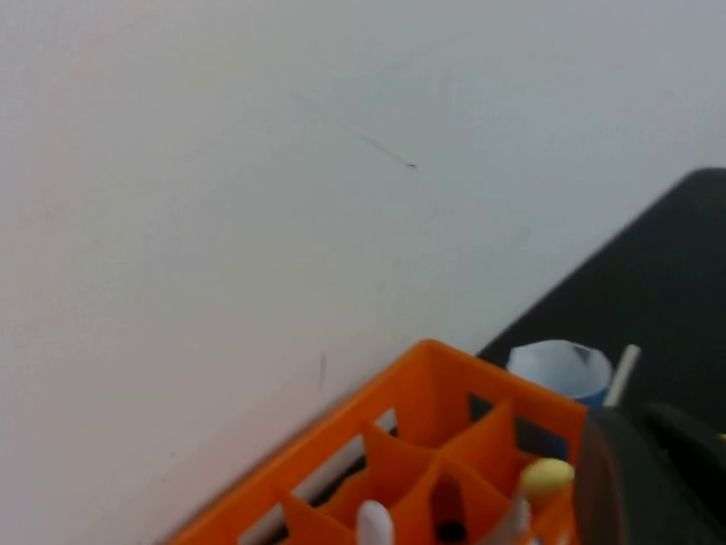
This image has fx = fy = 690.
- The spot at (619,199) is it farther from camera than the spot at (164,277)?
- yep
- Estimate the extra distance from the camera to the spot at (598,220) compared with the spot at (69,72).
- 0.420 m
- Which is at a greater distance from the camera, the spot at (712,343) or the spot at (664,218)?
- the spot at (664,218)
